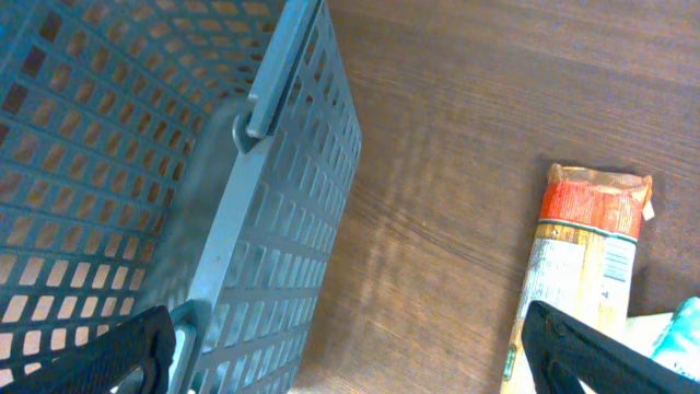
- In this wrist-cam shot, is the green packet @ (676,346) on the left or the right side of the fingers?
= right
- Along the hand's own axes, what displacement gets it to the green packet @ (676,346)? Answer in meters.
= 0.273 to the right, 0.169 down and 0.140 forward
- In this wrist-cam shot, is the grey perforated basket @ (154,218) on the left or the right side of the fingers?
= left
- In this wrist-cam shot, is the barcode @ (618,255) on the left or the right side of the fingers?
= right
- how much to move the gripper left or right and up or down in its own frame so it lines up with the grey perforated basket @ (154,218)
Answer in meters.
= 0.246 to the left and 0.146 down
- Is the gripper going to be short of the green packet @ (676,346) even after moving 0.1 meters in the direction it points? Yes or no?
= Yes.
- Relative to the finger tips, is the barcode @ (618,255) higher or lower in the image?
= Higher.
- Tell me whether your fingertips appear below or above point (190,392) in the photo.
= Above.
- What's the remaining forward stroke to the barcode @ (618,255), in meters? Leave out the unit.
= 0.201
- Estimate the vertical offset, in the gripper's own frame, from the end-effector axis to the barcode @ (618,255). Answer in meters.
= 0.121 down
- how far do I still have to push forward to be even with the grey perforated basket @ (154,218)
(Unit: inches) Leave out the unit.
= 12.4
